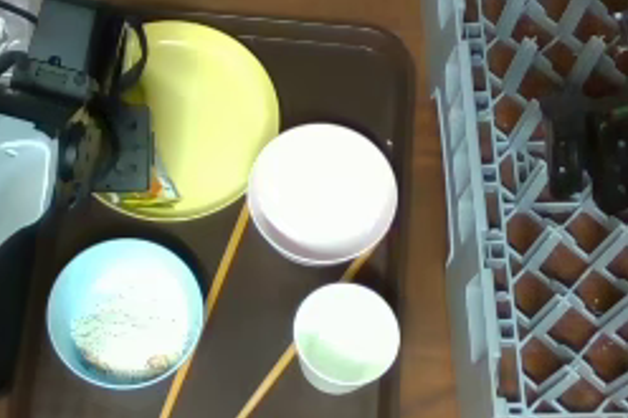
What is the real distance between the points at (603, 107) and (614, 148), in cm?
2.4
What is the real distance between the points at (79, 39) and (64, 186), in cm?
9.6
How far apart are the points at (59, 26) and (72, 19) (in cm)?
0.9
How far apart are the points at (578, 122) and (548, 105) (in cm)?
2.0
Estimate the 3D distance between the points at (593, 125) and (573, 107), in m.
0.017
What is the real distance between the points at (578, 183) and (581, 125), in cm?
4.7
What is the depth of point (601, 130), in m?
0.667
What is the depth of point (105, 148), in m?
0.806
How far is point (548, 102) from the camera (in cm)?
69.8
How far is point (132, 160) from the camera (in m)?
0.852
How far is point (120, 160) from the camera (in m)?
0.853
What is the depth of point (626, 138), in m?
0.672
